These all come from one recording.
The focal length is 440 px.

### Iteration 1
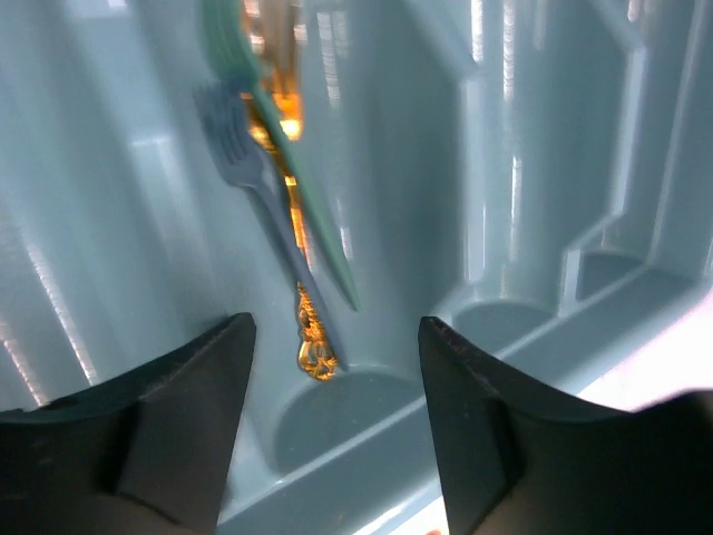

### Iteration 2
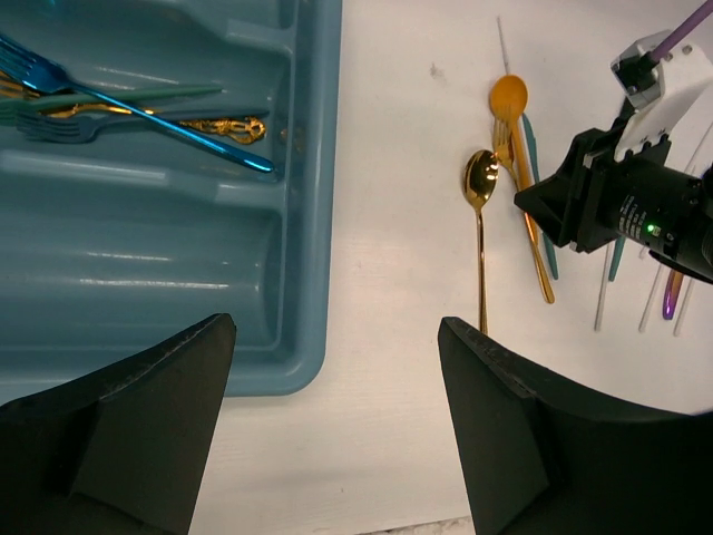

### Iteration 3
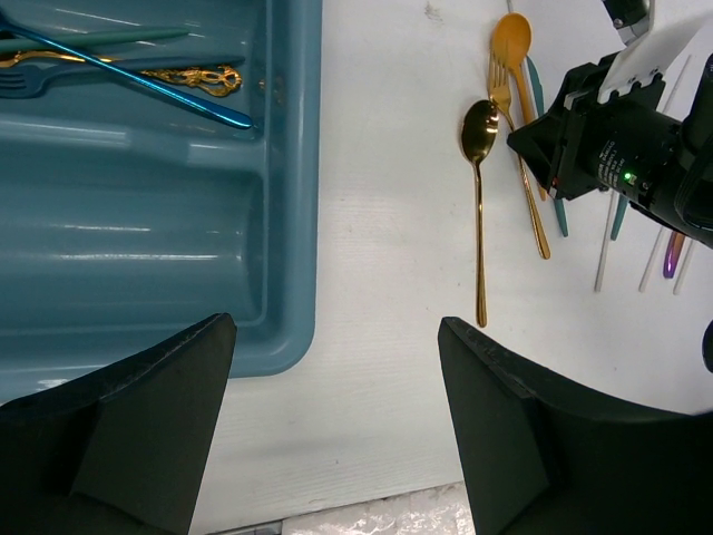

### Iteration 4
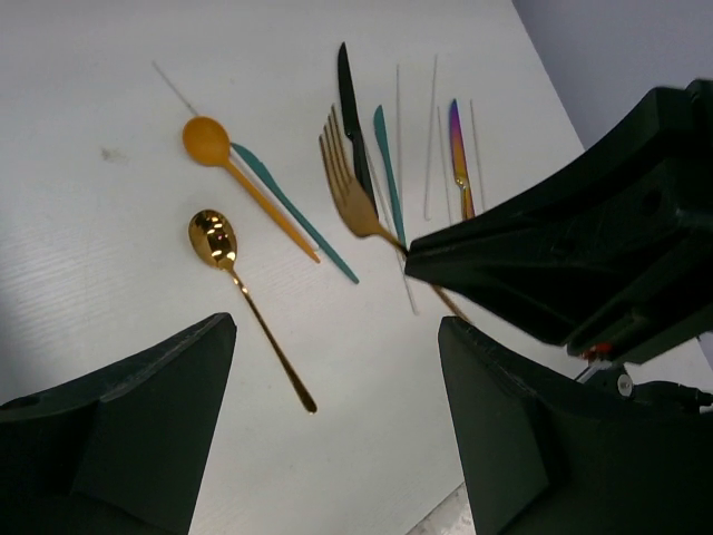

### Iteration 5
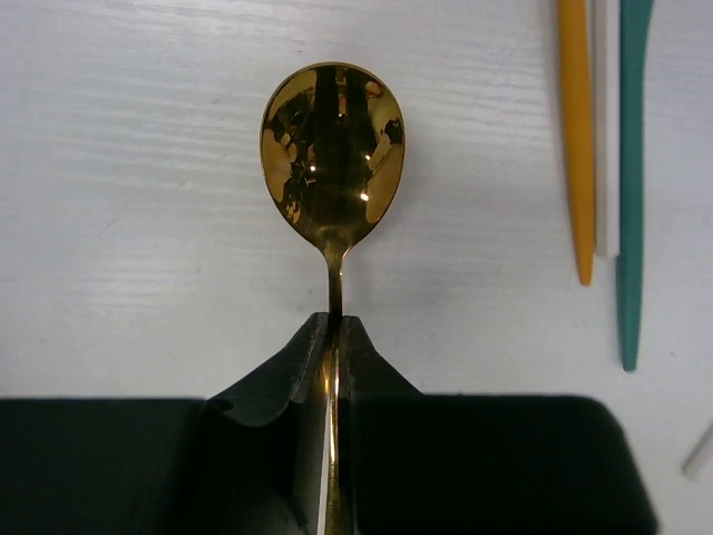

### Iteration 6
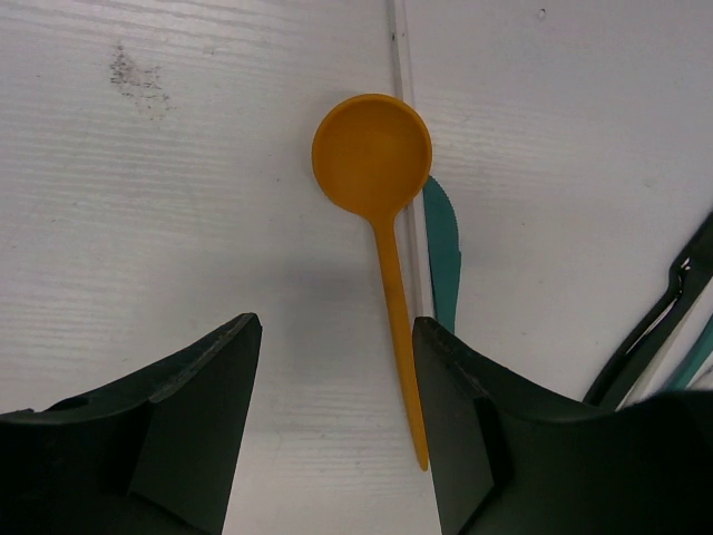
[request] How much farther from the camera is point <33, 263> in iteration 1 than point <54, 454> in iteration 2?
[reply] 10.6 centimetres
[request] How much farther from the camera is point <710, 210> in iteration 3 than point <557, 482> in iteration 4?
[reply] 18.5 centimetres
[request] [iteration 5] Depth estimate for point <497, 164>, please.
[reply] 15.1 centimetres
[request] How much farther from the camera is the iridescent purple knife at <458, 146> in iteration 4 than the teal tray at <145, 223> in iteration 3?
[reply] 23.9 centimetres
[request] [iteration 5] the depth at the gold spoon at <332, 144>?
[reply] 12.3 centimetres
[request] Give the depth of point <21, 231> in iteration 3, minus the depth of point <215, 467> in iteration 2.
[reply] -6.9 centimetres
